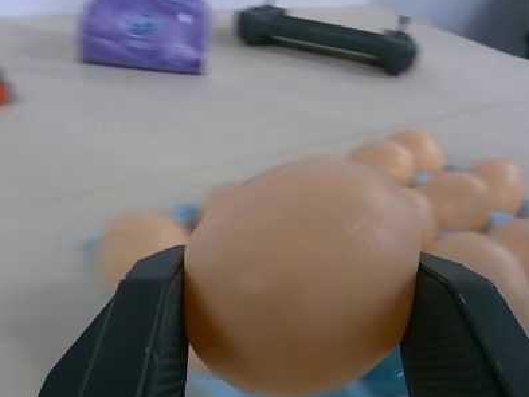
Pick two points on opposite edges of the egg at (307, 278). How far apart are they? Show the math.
Real span ≈ 3.9 cm
Endpoints: (184, 278), (414, 278)
Span in pixels = 414 − 184 = 230 px
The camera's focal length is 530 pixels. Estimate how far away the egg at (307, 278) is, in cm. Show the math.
Distance from the camera = focal length × real span / span in pixels = 530 × 3.9 / 230 = 9.0 cm
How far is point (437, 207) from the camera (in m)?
0.25
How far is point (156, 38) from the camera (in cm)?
49.6
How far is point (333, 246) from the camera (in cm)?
8.5
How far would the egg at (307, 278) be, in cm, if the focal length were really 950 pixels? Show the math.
Distance from the camera = focal length × real span / span in pixels = 950 × 3.9 / 230 = 16.1 cm
